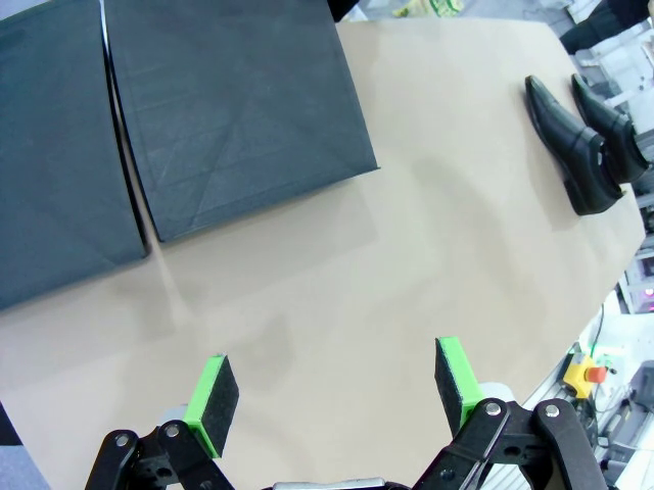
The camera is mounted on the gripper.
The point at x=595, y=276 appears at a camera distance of 568 millimeters.
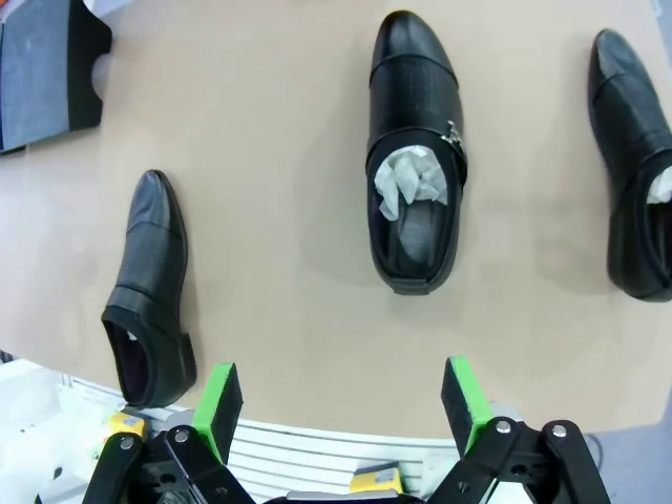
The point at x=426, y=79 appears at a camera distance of 299 millimeters.
